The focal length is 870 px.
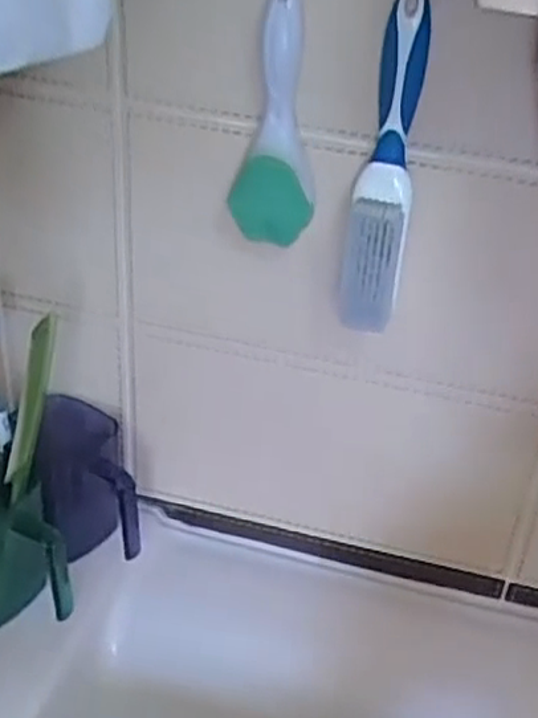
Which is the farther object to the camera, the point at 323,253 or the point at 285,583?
the point at 285,583

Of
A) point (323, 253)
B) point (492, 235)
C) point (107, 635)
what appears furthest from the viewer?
point (107, 635)

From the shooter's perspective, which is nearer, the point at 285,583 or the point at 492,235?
the point at 492,235

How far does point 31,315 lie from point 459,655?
0.404 m

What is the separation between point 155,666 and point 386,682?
0.171 metres

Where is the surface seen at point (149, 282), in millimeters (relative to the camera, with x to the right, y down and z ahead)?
(-82, -51, 606)

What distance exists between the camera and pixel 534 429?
57.3 centimetres

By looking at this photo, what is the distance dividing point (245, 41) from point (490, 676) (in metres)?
0.510

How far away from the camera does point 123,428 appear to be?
669 mm

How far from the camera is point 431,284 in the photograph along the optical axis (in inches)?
21.13

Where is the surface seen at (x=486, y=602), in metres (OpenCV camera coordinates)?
(0.166, 0.185, 0.649)

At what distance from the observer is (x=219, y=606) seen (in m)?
0.655

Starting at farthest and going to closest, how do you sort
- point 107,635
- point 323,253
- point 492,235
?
point 107,635 > point 323,253 > point 492,235

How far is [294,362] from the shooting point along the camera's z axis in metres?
0.597

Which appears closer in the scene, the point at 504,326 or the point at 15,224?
the point at 504,326

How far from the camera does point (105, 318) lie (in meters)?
0.634

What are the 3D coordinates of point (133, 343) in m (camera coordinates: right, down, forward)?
(-0.097, -0.010, 0.631)

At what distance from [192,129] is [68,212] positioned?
0.364ft

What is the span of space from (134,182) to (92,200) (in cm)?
3.4

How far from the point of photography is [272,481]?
0.659 m

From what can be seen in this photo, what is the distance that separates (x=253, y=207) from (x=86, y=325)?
18.4 centimetres

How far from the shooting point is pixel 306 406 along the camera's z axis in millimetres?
612

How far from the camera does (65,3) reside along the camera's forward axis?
25.8 cm
